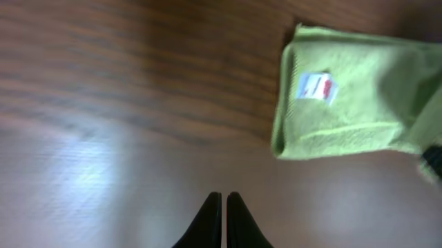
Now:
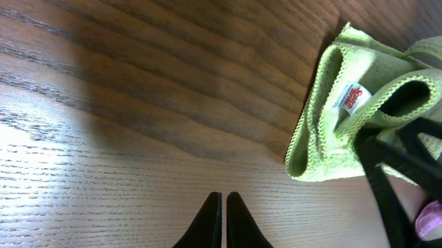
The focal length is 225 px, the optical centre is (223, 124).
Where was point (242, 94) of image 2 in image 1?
[219, 93]
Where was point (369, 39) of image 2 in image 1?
[328, 33]
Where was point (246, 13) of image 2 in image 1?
[209, 36]
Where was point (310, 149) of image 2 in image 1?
[284, 131]
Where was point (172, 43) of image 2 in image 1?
[159, 66]
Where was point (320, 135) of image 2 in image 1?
[290, 120]
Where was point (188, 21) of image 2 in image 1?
[168, 49]
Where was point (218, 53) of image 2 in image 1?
[194, 67]
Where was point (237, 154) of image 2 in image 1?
[225, 141]
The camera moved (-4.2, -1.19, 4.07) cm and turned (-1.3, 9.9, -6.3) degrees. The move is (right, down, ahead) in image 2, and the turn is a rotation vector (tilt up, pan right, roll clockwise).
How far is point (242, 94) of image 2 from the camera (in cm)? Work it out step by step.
Same point in image 1: (219, 93)
Lens distortion: small
Corrected for the turn = (219, 93) rotated by (1.3, -9.9, 6.3) degrees = (183, 85)
Disparity in x = 183 − 242 = -59 px
Pixels from centre = 183 − 223 = -40 px
Depth = (focal length × move right − pixels from centre × move ahead) ÷ disparity = (225 × (-4.2) − (-40) × 4.07) ÷ (-59) = (-945 − (-162.8)) ÷ (-59) = -782.2 ÷ (-59) = 13.3 cm
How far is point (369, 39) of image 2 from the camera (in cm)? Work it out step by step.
Same point in image 1: (328, 33)
Lens distortion: small
Corrected for the turn = (328, 33) rotated by (1.3, -9.9, 6.3) degrees = (293, 43)
Disparity in x = 293 − 369 = -76 px
Pixels from centre = 293 − 223 = 70 px
Depth = (focal length × move right − pixels from centre × move ahead) ÷ disparity = (225 × (-4.2) − 70 × 4.07) ÷ (-76) = (-945 − 284.9) ÷ (-76) = -1229.9 ÷ (-76) = 16.2 cm
